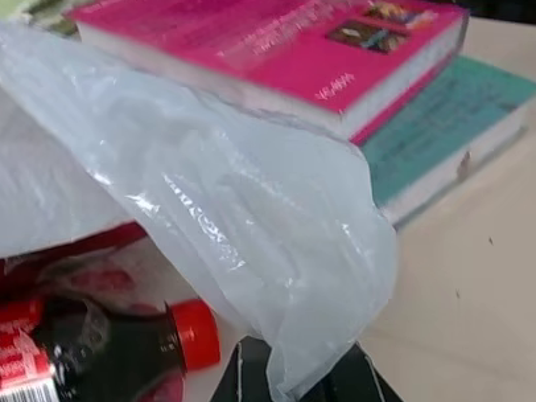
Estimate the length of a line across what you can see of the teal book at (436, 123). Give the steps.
Real size ≈ 5.8 cm
Endpoints: (413, 98), (477, 167)
Size in pixels = √((477 − 413)² + (167 − 98)²) = 94 px
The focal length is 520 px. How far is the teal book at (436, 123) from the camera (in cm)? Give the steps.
Distance = focal length × real size / size in pixels = 520 × 5.8 / 94 = 32.1 cm
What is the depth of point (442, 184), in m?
0.306
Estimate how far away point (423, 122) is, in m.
0.307
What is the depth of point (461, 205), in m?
0.300
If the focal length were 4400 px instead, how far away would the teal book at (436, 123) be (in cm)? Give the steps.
Distance = focal length × real size / size in pixels = 4400 × 5.8 / 94 = 271.5 cm
